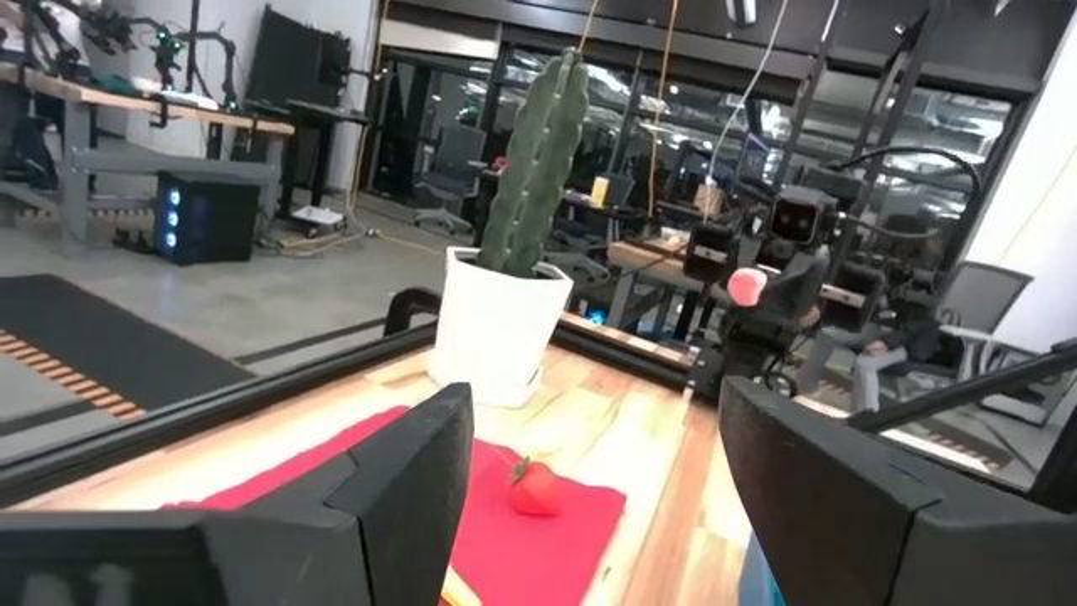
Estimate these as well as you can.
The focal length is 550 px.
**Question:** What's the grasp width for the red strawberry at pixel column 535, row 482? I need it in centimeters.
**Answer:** About 3.6 centimeters

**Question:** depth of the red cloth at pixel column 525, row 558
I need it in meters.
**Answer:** About 0.370 meters

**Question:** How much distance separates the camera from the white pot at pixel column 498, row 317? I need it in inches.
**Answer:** About 21.5 inches

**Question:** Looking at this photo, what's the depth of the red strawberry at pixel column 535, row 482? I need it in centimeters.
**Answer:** About 41.1 centimeters

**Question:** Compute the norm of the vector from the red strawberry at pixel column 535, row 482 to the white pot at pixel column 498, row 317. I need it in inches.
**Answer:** About 7.3 inches

